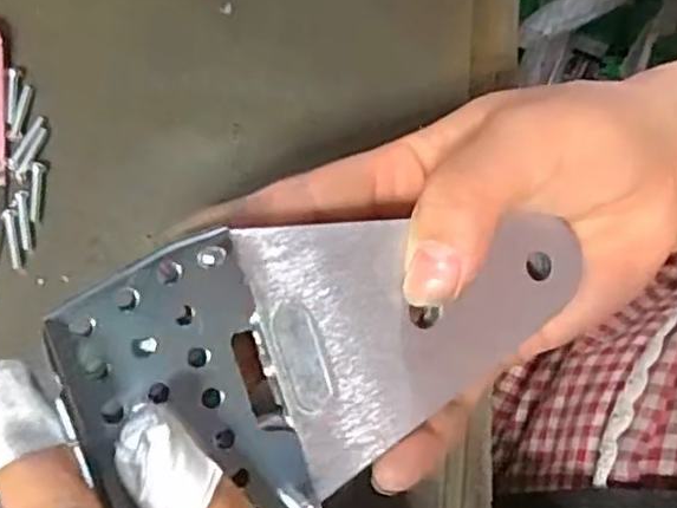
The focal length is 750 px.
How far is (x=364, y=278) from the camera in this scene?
7.27 inches

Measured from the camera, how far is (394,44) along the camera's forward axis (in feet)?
1.003

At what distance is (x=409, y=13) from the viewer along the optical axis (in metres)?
0.310

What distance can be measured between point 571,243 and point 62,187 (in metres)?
0.186

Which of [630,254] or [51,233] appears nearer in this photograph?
[630,254]

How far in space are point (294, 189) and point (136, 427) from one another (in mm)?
76

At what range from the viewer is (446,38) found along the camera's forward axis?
0.306 m

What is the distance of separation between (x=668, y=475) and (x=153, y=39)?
261 mm

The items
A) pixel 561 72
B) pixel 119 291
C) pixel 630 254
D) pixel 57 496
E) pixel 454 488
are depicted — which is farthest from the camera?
pixel 561 72

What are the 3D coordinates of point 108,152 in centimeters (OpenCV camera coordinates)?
(-8.9, -3.9, 29.0)

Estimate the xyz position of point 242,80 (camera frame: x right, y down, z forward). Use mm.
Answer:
(-38, -69, 302)

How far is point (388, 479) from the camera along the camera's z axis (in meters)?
0.183

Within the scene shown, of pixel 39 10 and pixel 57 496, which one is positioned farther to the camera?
pixel 39 10

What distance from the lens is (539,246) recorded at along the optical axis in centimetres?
20.5

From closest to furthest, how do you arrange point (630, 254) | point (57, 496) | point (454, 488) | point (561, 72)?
1. point (57, 496)
2. point (630, 254)
3. point (454, 488)
4. point (561, 72)

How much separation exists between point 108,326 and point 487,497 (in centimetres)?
17.3

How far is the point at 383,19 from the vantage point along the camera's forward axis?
0.309 metres

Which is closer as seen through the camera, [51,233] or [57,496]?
[57,496]

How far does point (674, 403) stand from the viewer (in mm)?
291

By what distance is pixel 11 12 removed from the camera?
0.305m

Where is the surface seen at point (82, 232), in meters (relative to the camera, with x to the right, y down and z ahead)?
(-0.095, -0.008, 0.278)

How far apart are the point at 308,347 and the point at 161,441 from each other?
46 mm

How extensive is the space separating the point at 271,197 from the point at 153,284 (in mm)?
43
